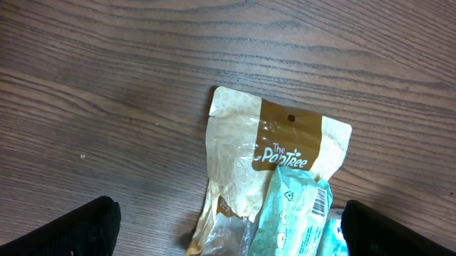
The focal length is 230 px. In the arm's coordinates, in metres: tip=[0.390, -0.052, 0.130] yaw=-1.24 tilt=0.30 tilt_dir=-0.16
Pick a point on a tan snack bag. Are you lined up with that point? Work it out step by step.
Tan snack bag: pixel (265, 135)
Spot straight below the gripper: (209, 144)
Error right in the picture ≈ 0.047 m
Error up in the picture ≈ 0.008 m
Picture right, in the arm's axes = (cos(yaw), sin(yaw)) = (cos(-1.24), sin(-1.24)) = (0.325, -0.946)
Picture up, in the arm's axes = (-sin(yaw), cos(yaw)) = (0.946, 0.325)
Move = error right * picture right + error up * picture up = 0.047 * (0.325, -0.946) + 0.008 * (0.946, 0.325) = (0.023, -0.042) m
Target = tip + move = (0.390, -0.052) + (0.023, -0.042) = (0.413, -0.094) m
Length of the move = sqrt(0.023^2 + (-0.042)^2) = 0.048 m
Lined up (within 0.02 m)? 0.048 >= 0.02, so no
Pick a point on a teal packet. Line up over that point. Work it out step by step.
Teal packet: pixel (298, 201)
Spot straight below the gripper: (209, 144)
Error right in the picture ≈ 0.075 m
Error up in the picture ≈ -0.049 m
Picture right, in the arm's axes = (cos(yaw), sin(yaw)) = (cos(-1.24), sin(-1.24)) = (0.325, -0.946)
Picture up, in the arm's axes = (-sin(yaw), cos(yaw)) = (0.946, 0.325)
Move = error right * picture right + error up * picture up = 0.075 * (0.325, -0.946) + (-0.049) * (0.946, 0.325) = (-0.022, -0.087) m
Target = tip + move = (0.390, -0.052) + (-0.022, -0.087) = (0.368, -0.139) m
Length of the move = sqrt((-0.022)^2 + (-0.087)^2) = 0.090 m
Lined up before the move (within 0.02 m)? 0.090 >= 0.02, so no
